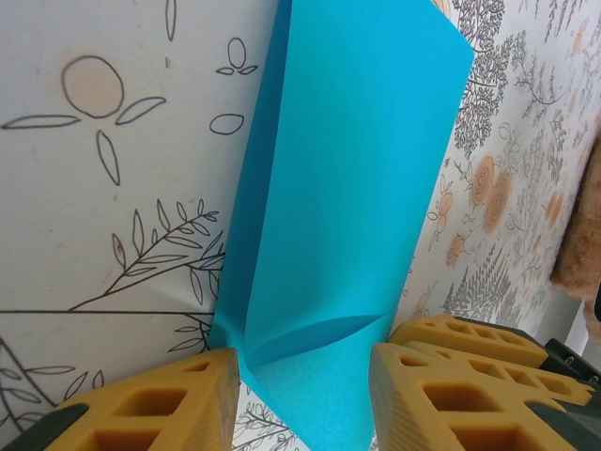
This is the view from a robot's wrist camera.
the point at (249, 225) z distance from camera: 9 cm
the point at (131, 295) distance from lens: 7 cm
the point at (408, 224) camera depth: 14 cm
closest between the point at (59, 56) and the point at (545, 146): The point at (59, 56)
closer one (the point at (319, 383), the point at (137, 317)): The point at (137, 317)
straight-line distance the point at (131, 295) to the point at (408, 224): 10 cm
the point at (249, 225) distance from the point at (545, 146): 27 cm
